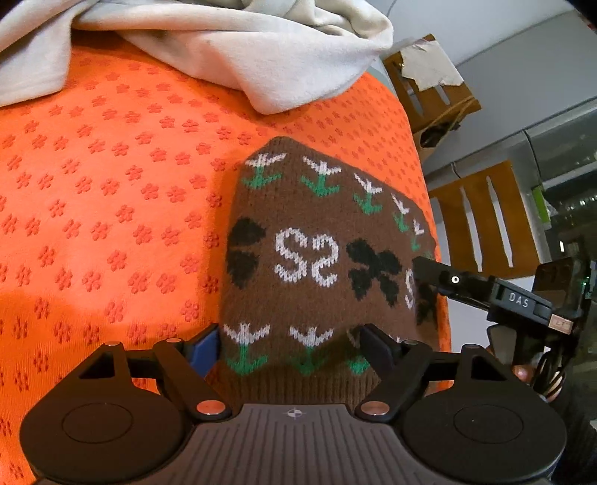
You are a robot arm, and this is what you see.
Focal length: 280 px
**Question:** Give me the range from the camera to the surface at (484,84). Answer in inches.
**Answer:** 33

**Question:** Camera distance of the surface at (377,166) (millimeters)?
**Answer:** 321

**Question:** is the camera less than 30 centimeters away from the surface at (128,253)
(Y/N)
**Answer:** Y

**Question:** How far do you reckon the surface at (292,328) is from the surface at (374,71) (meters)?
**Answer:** 0.52

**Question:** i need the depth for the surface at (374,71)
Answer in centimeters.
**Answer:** 44

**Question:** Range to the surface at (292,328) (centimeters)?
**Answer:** 14

